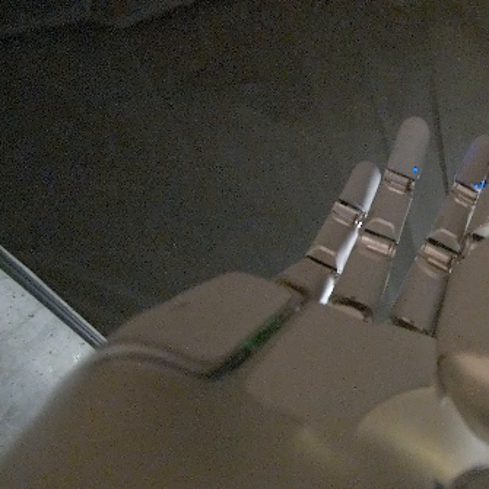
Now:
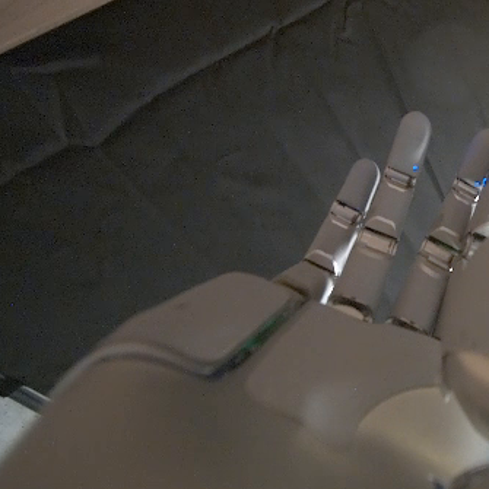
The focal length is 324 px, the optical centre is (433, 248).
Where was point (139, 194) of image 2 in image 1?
[156, 90]
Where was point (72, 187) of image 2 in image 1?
[88, 61]
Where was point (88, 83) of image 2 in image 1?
out of view
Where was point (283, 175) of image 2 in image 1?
[305, 117]
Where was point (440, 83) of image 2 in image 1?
[473, 79]
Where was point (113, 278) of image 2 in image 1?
[110, 163]
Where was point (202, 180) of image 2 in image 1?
[224, 96]
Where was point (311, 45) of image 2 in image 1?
[364, 2]
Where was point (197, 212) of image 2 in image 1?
[211, 126]
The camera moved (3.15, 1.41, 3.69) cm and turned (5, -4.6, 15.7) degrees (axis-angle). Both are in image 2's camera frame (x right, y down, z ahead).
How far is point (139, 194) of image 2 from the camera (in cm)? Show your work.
Match in image 1: (156, 90)
Lens distortion: small, but non-square pixels can throw off triangulation
Estimated depth ≈ 45.5 cm
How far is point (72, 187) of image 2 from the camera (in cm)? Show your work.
Match in image 1: (88, 61)
Lens distortion: small, but non-square pixels can throw off triangulation
Estimated depth ≈ 43.7 cm
